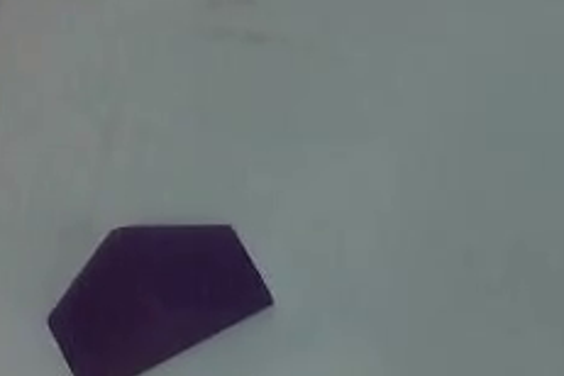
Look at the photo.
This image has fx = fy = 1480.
depth from camera for the block
Report lengths in metres. Answer in JSON. Answer: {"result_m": 0.400}
How long is the block, as best you can tell, in metres? Answer in JSON. Answer: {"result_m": 0.058}
Can you estimate how wide the block actually is, in metres? Answer in JSON. Answer: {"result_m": 0.037}
